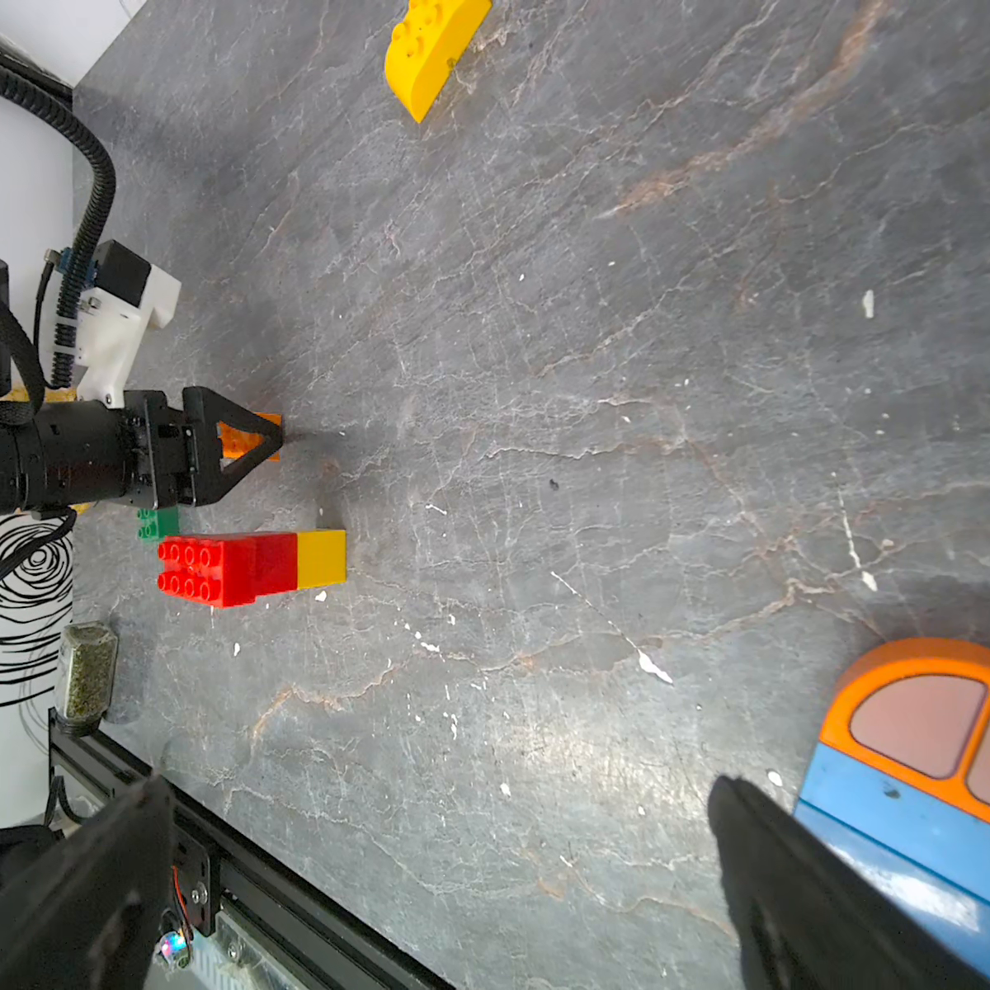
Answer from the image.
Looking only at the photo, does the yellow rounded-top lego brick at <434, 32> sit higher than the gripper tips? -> Yep
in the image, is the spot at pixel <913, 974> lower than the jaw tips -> Yep
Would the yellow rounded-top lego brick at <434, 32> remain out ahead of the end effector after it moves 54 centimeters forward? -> Nope
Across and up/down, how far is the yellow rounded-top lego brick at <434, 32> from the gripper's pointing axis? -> Left by 0.8 centimeters and up by 16.0 centimeters
